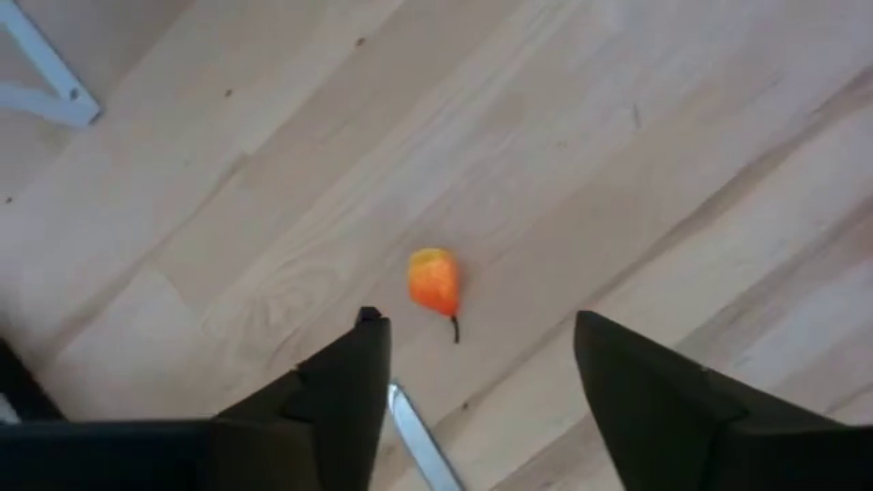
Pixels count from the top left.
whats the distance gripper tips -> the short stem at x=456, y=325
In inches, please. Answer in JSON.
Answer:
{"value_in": 5.4}
